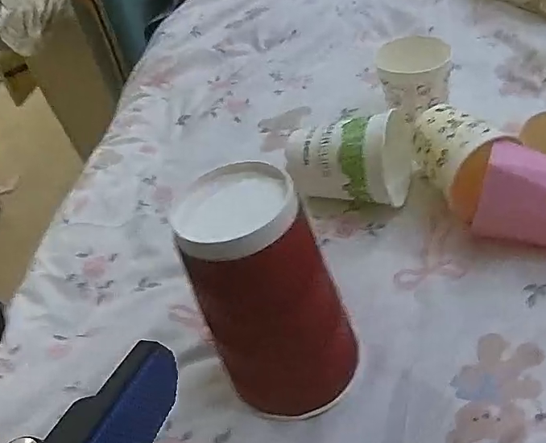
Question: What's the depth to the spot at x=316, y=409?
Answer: approx. 0.270 meters

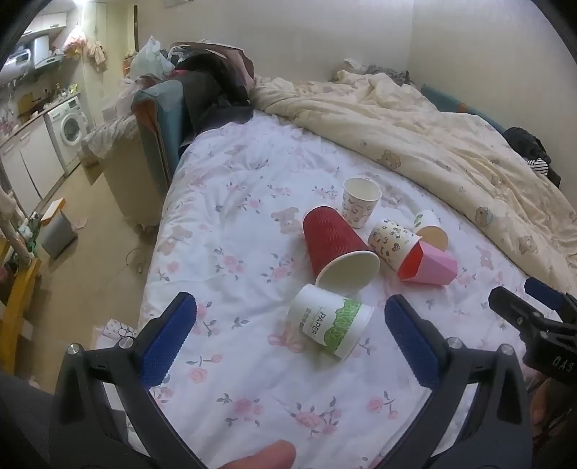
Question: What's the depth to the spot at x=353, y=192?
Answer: approx. 0.366 meters

